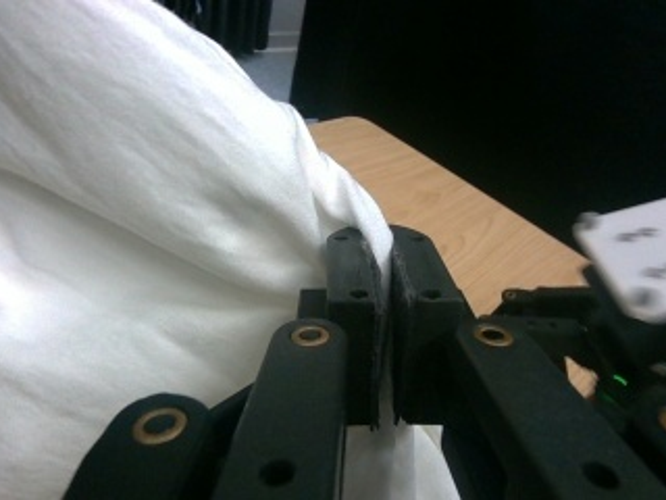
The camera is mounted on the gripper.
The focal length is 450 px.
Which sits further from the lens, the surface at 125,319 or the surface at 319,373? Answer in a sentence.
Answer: The surface at 125,319 is deeper.
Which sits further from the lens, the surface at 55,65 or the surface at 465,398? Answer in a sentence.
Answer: The surface at 55,65 is deeper.
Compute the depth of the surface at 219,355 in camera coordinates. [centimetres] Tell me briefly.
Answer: Roughly 11.0 cm from the viewpoint.
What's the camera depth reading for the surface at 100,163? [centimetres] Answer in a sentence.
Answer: The surface at 100,163 sits about 10.3 cm away.
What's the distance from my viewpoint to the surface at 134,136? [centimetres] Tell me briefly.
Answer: Looks like 10.2 cm.
